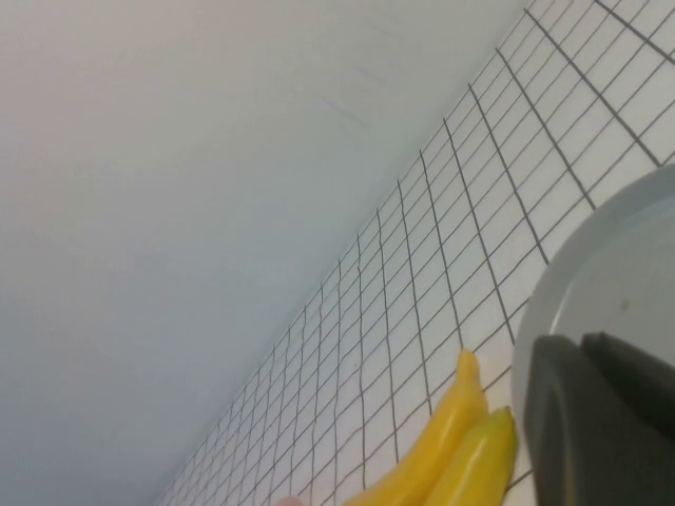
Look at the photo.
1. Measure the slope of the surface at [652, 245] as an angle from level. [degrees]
2
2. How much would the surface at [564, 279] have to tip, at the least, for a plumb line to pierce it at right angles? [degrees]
55
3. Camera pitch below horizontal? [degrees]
18
